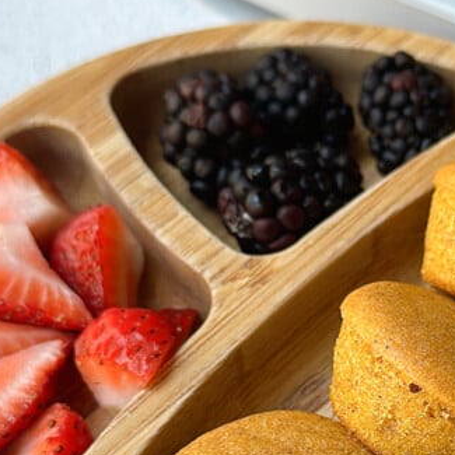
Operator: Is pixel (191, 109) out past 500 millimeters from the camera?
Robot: No.
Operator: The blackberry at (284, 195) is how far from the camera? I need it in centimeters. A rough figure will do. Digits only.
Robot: 36
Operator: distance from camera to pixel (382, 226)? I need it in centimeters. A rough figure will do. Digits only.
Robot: 36
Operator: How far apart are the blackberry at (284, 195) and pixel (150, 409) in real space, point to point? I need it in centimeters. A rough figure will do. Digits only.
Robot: 5
